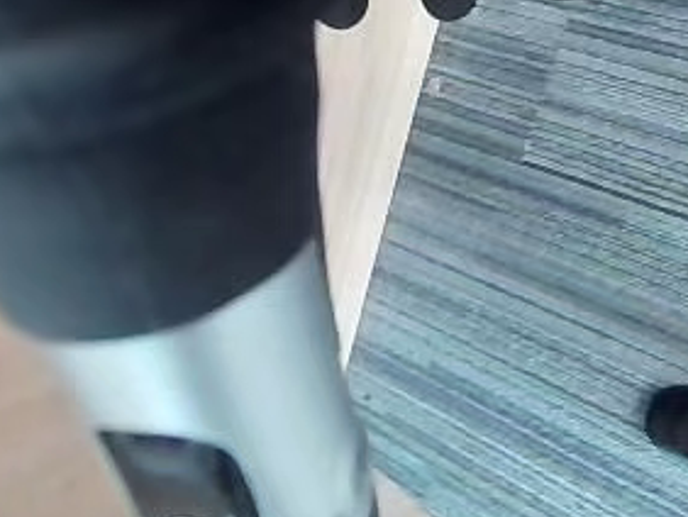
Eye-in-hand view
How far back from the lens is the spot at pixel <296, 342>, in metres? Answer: 0.066 metres, roughly.
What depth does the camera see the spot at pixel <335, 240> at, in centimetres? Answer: Around 70.4 centimetres.
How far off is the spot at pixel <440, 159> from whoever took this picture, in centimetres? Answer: Roughly 68.5 centimetres.
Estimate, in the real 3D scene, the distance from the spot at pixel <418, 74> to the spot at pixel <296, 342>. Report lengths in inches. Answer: It's about 25.1 inches.
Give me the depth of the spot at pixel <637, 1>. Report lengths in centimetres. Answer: Approximately 56.8 centimetres.
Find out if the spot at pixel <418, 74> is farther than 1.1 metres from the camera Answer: no
